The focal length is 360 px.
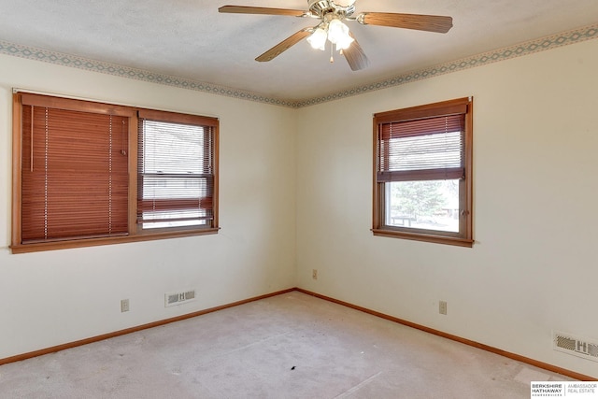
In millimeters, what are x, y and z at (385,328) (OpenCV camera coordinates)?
(846, 1262, 3541)

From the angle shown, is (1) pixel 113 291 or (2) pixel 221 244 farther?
(2) pixel 221 244

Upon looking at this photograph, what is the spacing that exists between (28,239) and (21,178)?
1.61ft

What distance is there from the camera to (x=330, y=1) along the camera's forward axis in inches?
75.3

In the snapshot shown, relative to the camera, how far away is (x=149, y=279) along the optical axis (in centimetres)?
359

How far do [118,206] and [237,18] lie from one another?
2.08m

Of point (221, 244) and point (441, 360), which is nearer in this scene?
point (441, 360)

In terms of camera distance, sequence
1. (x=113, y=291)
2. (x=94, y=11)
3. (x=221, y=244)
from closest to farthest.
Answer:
(x=94, y=11)
(x=113, y=291)
(x=221, y=244)

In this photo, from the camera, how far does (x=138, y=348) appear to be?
3.10 metres

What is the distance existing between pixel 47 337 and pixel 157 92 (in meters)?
2.39

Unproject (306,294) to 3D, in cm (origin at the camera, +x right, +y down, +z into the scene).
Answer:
(10, 123, 468)

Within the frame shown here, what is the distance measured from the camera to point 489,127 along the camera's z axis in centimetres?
304

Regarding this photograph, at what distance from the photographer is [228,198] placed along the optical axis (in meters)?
4.17

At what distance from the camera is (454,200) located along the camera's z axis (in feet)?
10.9

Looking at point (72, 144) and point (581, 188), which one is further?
point (72, 144)

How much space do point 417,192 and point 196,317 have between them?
2.64 meters

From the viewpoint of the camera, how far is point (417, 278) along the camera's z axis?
3553 mm

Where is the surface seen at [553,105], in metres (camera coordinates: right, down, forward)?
(1.90, -0.70, 2.70)

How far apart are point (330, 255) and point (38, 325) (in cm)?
292

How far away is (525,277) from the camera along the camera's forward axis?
286 centimetres

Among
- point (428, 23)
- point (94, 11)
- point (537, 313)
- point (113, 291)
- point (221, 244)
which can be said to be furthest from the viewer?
point (221, 244)

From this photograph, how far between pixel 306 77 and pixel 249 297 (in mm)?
2620

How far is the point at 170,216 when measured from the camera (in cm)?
376
